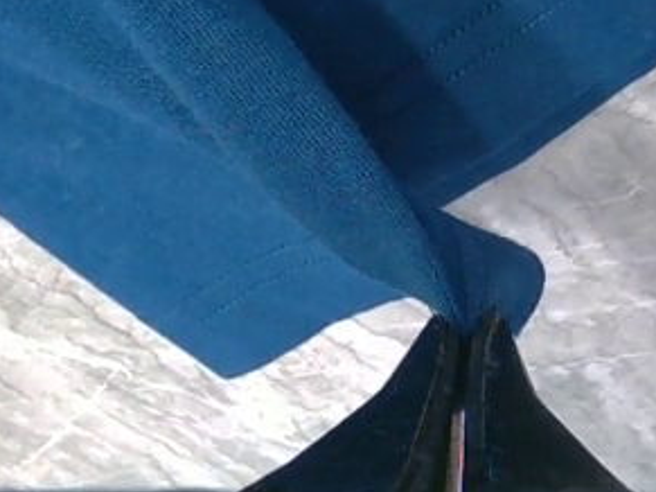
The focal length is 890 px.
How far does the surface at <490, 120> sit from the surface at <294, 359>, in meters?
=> approximately 0.093 meters
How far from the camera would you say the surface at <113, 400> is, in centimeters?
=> approximately 25.9 centimeters
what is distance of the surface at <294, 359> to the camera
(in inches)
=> approximately 9.3 inches
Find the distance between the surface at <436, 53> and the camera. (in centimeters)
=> approximately 16.4 centimeters
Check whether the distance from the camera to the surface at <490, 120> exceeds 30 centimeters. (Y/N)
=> N
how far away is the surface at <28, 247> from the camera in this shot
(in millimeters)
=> approximately 222 millimeters
